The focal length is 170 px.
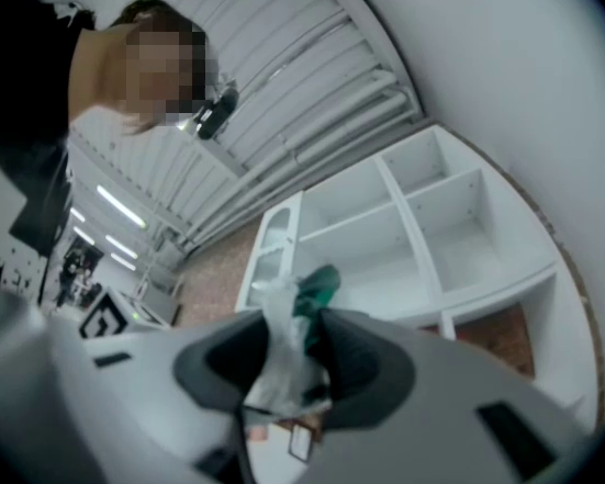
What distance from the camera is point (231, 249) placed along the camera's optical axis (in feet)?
6.165

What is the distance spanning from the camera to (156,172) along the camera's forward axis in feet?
6.100

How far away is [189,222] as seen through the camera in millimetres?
2747

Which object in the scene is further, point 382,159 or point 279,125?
point 279,125

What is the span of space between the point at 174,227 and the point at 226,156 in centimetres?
196.7

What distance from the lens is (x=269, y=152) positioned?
63.63 inches

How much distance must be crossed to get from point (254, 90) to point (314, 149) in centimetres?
82.8

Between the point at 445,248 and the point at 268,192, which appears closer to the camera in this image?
the point at 445,248

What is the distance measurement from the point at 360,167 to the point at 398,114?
768 millimetres

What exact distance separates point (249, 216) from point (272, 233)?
1.268 meters

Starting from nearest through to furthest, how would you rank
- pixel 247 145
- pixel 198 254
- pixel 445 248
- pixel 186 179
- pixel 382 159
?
pixel 445 248 → pixel 382 159 → pixel 247 145 → pixel 186 179 → pixel 198 254

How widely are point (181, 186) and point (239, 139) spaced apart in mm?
1298

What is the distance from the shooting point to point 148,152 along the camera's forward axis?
156.8cm

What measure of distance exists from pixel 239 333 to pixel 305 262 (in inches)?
22.76

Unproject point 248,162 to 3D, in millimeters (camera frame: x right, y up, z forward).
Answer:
(-623, 919, 1739)

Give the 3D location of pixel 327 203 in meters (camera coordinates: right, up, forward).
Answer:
(0.137, 0.205, 0.867)

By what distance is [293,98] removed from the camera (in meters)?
1.171

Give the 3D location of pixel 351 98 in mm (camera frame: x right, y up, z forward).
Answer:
(344, 948, 858)

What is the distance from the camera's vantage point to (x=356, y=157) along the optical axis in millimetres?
1273

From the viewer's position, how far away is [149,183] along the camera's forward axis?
6.681ft

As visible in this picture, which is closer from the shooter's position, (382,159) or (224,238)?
(382,159)

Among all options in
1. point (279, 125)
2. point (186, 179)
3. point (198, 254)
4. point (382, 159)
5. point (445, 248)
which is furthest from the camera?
point (198, 254)

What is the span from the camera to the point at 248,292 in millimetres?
662
